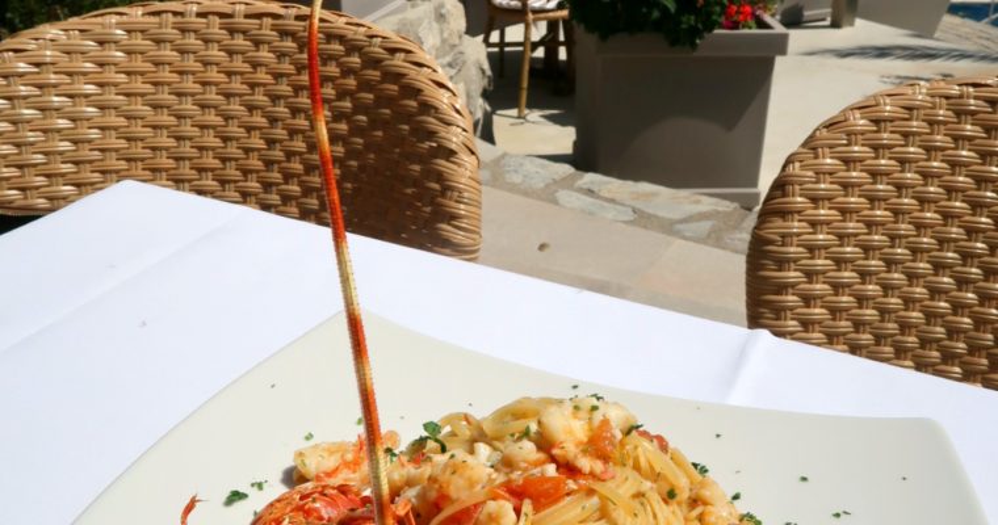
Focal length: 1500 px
I'm wondering how far the concrete planter at pixel (678, 109) is from the surface at (113, 141). Answer in cm. Round it. Return JSON.
=> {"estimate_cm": 219}
In terms of depth, which comes first from the camera: the concrete planter at pixel (678, 109) or the surface at (113, 141)? Return JSON.
=> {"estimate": "surface at (113, 141)"}
Let me know the depth of the surface at (317, 285). Answer in cm. Round it. Return JSON.
=> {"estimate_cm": 240}
How far is the surface at (335, 345) from where the picture was taken? Answer in cm. Round it. Return JSON.
=> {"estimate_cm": 226}
Estimate the real-world distance between the surface at (335, 345) and the surface at (317, 285). Answer in cm. Round it. Return JSON.
=> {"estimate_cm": 17}
What's the range from the camera to the surface at (586, 323)? Answer in cm. Round it. Return JSON.
=> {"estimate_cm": 234}
